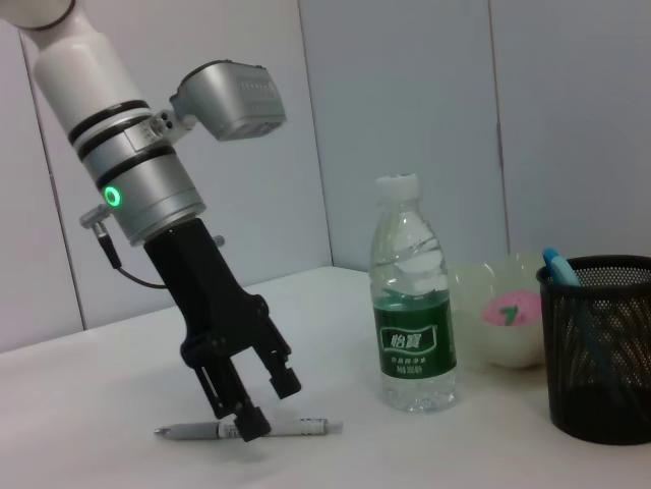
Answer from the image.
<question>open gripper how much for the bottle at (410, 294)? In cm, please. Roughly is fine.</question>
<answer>Approx. 6 cm.</answer>
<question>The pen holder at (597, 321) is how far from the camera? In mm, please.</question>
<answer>Approx. 375 mm.</answer>
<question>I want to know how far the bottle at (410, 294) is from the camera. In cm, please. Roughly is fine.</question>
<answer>Approx. 45 cm.</answer>
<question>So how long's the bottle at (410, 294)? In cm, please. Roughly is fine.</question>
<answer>Approx. 18 cm.</answer>
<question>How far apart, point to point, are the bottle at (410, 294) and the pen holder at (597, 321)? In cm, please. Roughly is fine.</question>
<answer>Approx. 13 cm.</answer>
